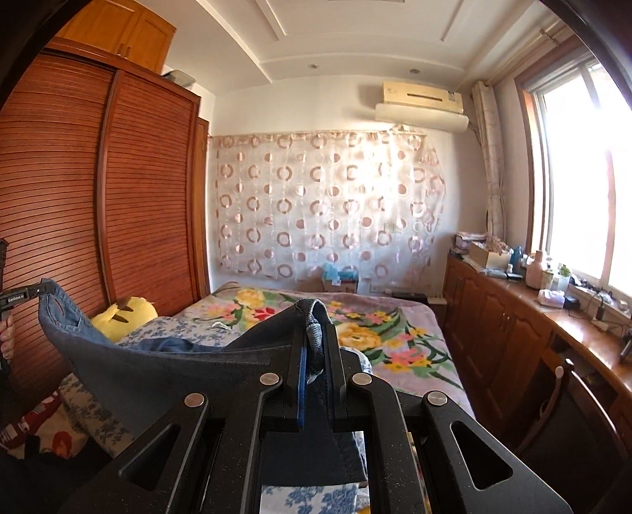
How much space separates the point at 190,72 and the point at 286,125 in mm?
1079

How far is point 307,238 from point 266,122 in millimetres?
1200

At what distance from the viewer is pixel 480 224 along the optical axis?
1.917 m

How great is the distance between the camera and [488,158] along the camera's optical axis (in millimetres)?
1631

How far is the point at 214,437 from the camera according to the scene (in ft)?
0.198

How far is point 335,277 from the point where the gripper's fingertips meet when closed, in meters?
1.899

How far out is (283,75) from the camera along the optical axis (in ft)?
6.145

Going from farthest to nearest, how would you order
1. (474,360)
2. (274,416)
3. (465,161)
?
(465,161) → (474,360) → (274,416)

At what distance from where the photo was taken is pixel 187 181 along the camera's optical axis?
125.8 centimetres

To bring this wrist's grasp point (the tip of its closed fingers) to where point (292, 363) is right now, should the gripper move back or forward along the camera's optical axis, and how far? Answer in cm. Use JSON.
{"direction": "back", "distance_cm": 4.5}

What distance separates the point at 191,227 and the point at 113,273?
2.063 ft

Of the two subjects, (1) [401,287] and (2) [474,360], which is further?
(1) [401,287]

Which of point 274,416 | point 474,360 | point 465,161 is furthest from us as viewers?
point 465,161

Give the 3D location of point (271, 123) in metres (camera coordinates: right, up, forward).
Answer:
(-0.415, 1.396, 2.064)

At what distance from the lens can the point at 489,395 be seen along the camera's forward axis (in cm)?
99.6

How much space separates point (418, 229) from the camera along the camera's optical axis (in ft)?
6.642

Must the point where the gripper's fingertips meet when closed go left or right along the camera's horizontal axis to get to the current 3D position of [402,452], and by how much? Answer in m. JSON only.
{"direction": "right", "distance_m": 0.019}

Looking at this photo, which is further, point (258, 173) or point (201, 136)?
point (258, 173)

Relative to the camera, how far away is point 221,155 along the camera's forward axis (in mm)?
2100

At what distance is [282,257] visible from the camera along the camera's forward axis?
2214 mm

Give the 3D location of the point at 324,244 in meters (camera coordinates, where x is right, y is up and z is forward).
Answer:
(0.072, 0.232, 2.146)

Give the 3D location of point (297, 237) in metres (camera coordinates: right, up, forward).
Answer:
(-0.158, 0.299, 2.162)

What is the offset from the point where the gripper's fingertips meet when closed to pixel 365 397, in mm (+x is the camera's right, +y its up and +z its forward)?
(14, -2, -60)

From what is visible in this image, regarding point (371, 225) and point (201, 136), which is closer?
point (201, 136)

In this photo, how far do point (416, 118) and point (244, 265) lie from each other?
2047 mm

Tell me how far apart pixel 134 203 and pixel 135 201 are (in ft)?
0.036

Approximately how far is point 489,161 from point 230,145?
2.340 m
